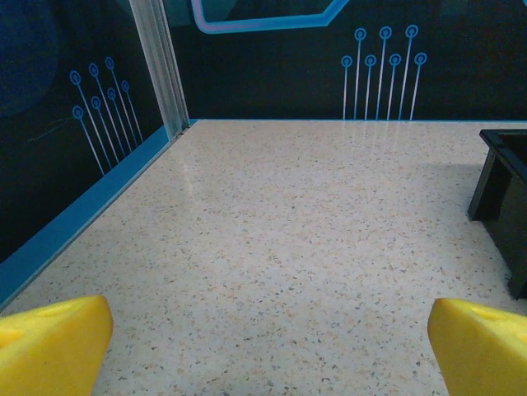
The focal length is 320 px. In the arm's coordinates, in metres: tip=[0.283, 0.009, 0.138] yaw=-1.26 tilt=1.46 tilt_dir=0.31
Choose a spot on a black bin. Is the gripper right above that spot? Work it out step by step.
Black bin: pixel (497, 193)
Where the gripper would land: below the picture
Offset right in the picture ≈ 0.192 m
Offset up in the picture ≈ 0.173 m
Picture right, in the arm's axes = (cos(yaw), sin(yaw)) = (cos(-1.26), sin(-1.26)) = (0.306, -0.952)
Picture up, in the arm's axes = (-sin(yaw), cos(yaw)) = (0.952, 0.306)
Move = offset right × picture right + offset up × picture up = 0.192 × (0.306, -0.952) + 0.173 × (0.952, 0.306) = (0.223, -0.130) m
Target = tip + move = (0.283, 0.009) + (0.223, -0.130) = (0.506, -0.121) m
Length of the move = √(0.223² + (-0.130)²) = 0.258 m
Lined up (within 0.02 m)? 0.258 ≥ 0.02, so no
